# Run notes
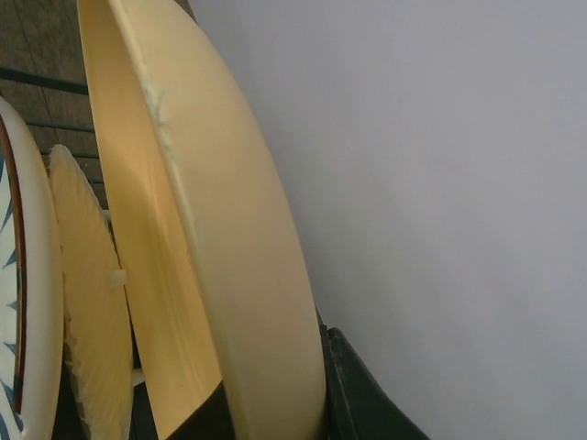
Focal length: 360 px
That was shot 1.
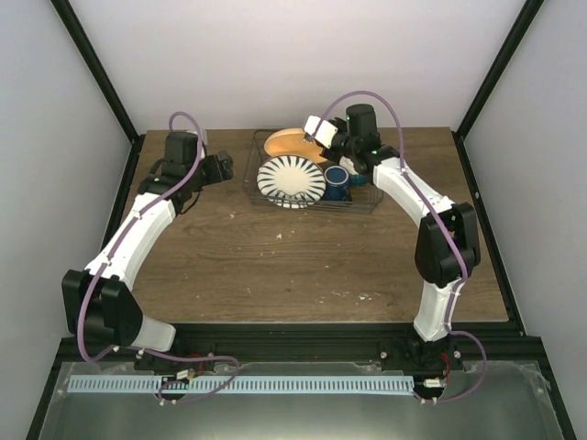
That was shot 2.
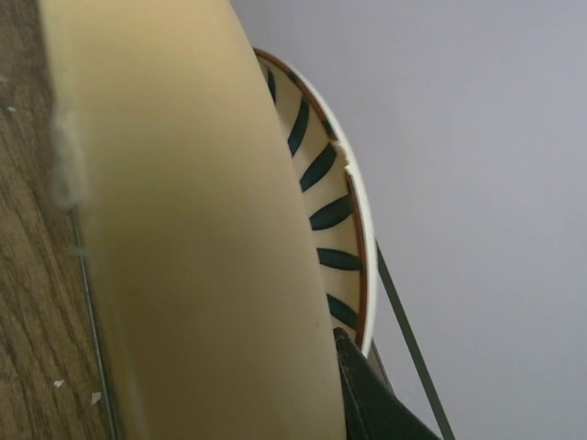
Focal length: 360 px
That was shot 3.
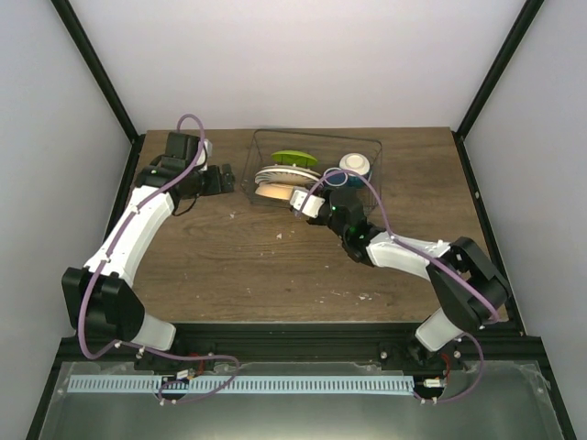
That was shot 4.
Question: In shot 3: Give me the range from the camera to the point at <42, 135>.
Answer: Approximately 250 millimeters.

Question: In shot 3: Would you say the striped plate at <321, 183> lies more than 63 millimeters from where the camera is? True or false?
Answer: true

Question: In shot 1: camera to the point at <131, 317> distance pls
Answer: The camera is 182 millimeters from the point at <131, 317>.

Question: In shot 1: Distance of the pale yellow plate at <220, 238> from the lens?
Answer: It's about 56 millimeters away.

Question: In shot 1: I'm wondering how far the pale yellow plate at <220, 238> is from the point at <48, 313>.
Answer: They're about 76 millimeters apart.

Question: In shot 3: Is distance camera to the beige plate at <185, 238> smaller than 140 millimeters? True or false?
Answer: true

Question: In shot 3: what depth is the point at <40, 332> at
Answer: Estimated at 202 millimeters.

